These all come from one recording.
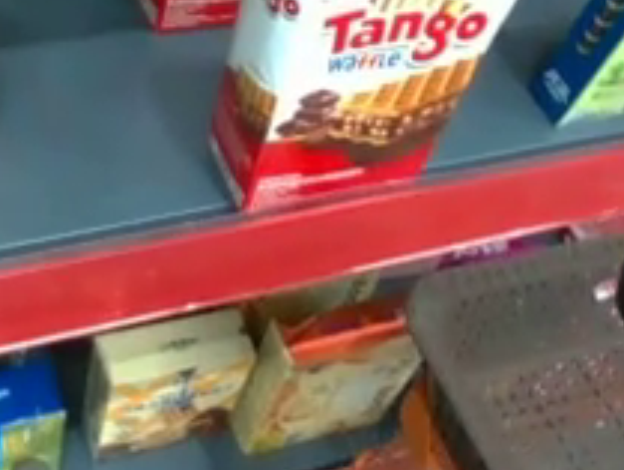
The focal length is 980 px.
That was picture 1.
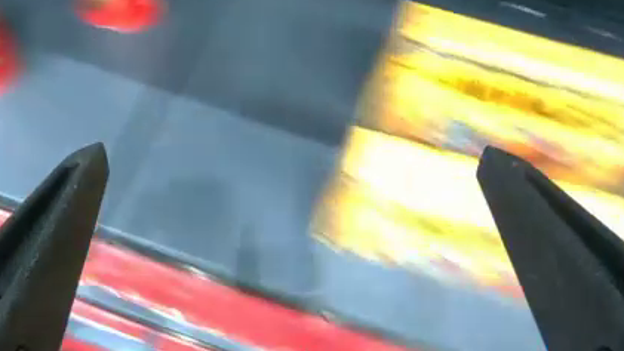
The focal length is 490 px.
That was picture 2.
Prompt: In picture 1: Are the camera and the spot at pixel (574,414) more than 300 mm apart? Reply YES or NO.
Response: YES

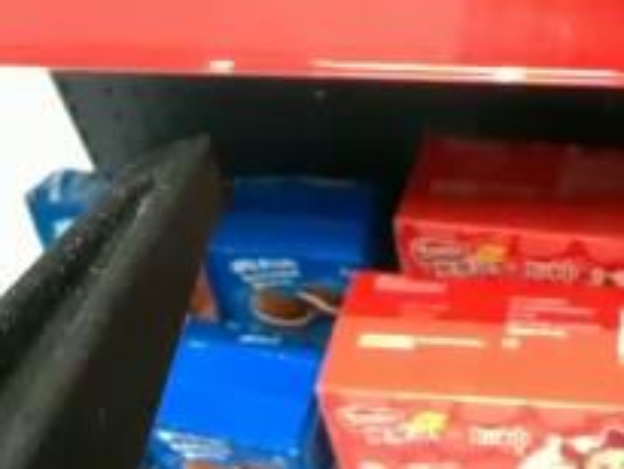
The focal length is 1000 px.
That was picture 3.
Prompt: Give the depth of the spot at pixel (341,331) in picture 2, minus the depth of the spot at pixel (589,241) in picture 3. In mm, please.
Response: -276 mm

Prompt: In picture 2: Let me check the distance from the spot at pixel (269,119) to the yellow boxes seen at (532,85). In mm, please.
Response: 186 mm

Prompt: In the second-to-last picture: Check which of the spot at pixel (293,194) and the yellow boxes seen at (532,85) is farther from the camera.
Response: the spot at pixel (293,194)

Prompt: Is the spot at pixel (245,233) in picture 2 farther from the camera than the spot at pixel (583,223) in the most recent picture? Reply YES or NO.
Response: NO

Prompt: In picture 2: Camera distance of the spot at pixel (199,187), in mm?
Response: 349 mm

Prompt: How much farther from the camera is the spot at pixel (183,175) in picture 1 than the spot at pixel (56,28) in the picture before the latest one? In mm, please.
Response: 74 mm

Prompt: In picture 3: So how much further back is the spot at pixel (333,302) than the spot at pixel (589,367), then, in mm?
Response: 174 mm

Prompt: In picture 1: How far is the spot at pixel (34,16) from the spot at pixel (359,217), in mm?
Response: 201 mm

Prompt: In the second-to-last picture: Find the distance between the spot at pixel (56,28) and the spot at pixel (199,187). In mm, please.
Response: 198 mm

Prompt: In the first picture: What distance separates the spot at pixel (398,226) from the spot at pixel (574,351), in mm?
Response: 202 mm

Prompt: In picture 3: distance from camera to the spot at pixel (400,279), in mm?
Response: 603 mm

